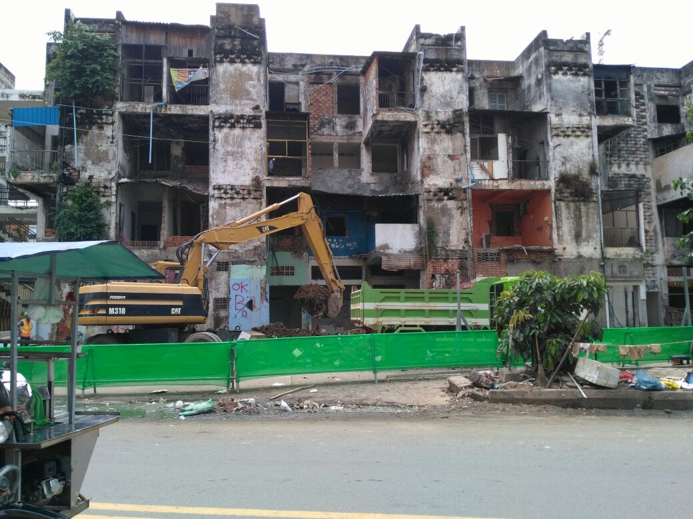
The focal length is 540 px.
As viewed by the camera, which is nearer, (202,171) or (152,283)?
(152,283)

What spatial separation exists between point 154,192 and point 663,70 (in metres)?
27.2

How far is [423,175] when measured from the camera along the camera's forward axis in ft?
81.2

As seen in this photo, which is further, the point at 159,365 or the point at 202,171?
the point at 202,171

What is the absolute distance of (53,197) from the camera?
2492cm

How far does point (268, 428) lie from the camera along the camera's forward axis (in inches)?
328

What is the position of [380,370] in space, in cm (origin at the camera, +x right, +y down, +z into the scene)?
(78, 259, 1256)

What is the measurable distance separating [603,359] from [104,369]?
1188 centimetres

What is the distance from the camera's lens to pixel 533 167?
27.2 metres

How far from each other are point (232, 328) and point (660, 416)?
17265mm

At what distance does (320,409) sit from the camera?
9.98 m

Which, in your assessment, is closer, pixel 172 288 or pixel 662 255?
pixel 172 288

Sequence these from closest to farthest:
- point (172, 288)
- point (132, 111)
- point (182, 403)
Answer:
1. point (182, 403)
2. point (172, 288)
3. point (132, 111)

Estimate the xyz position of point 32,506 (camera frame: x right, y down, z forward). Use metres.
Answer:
(-1.70, 1.34, 2.93)

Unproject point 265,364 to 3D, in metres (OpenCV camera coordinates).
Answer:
(-1.76, 2.29, 11.70)

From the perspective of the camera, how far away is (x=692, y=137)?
532 inches

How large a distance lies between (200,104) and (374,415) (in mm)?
19589

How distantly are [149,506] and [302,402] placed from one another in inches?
228

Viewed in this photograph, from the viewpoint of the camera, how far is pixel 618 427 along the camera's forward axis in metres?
8.19

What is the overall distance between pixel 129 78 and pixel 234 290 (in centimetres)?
1121

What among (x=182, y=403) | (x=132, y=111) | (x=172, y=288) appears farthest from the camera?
(x=132, y=111)

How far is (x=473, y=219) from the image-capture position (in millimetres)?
27016

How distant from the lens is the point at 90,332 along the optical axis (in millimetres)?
22375
